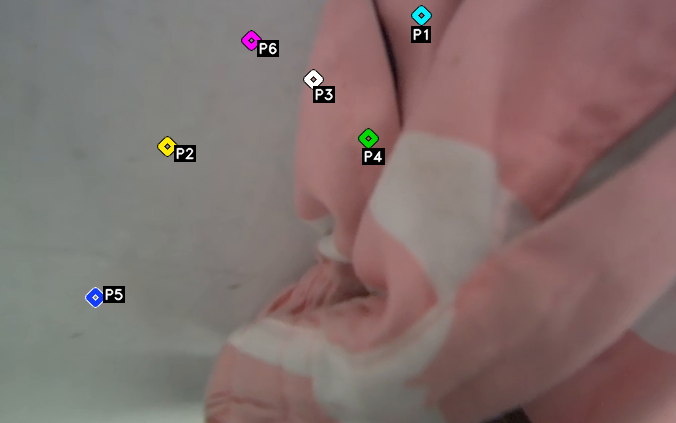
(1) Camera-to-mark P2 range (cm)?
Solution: 6.9 cm or so.
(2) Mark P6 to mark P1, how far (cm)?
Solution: Around 3.1 cm, point to point.
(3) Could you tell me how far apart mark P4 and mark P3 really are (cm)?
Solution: Close to 1.5 cm.
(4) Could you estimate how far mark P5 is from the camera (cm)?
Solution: Estimated at 7.8 cm.
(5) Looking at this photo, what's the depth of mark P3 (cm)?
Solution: Close to 6.4 cm.
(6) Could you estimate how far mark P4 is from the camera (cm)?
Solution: Approximately 6.4 cm.
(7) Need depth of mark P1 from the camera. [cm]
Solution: Roughly 5.7 cm from the viewpoint.
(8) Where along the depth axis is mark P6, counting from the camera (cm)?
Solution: 6.4 cm.
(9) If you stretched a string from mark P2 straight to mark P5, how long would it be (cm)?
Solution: Looks like 3.4 cm.
